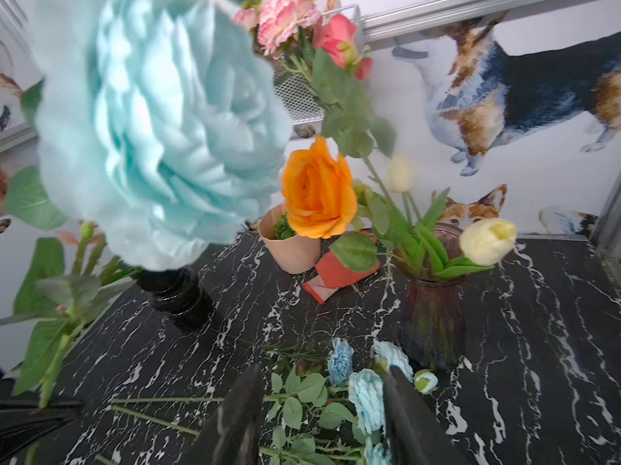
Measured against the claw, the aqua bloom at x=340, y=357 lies right.
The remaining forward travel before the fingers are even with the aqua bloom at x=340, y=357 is 24 cm.
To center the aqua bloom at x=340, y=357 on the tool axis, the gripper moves 3 cm to the right and 29 cm down.
